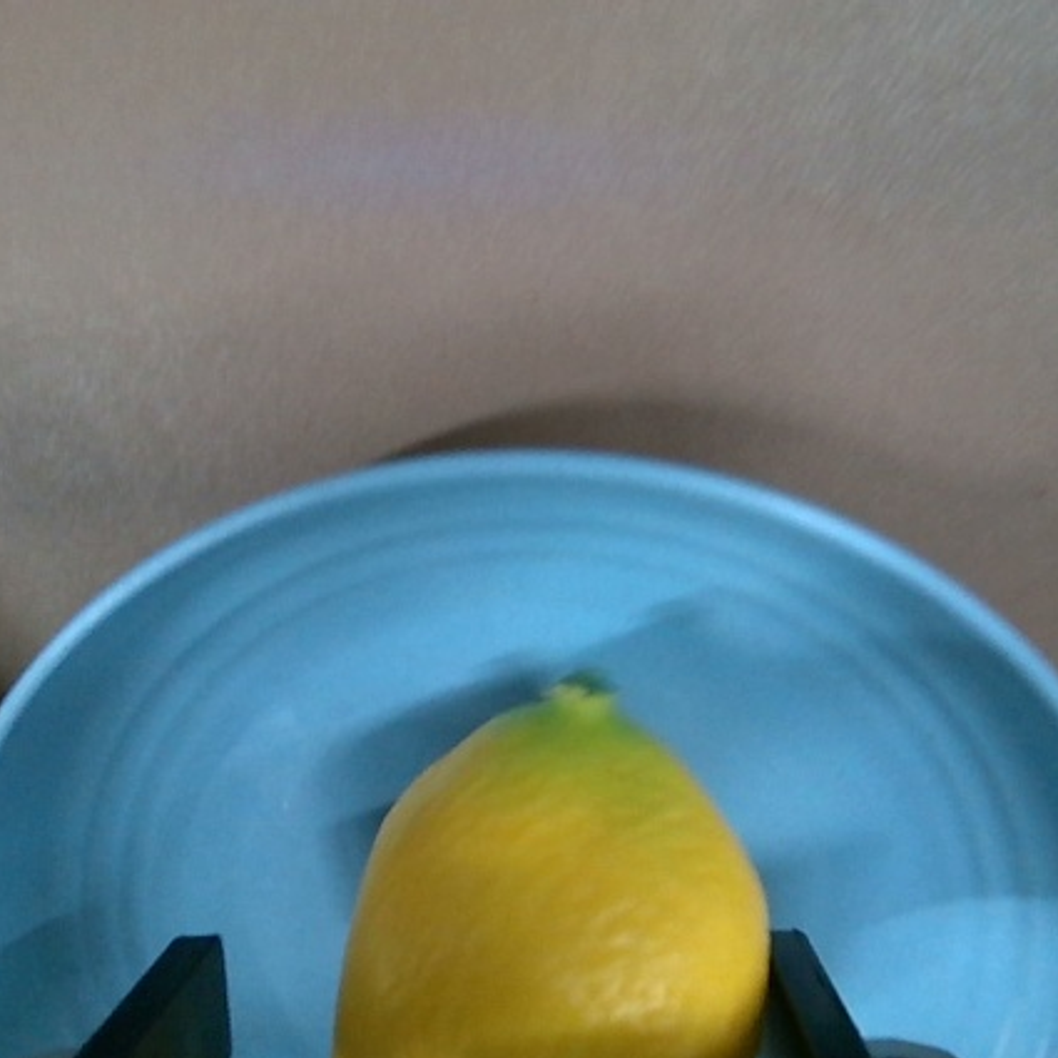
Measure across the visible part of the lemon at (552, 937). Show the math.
Physical span: about 5.6 cm
Edges: (349, 937), (767, 937)
Span in pixels = 767 - 349 = 418 px
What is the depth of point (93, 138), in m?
0.14
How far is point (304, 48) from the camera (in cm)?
13.1
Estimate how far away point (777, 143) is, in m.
0.13
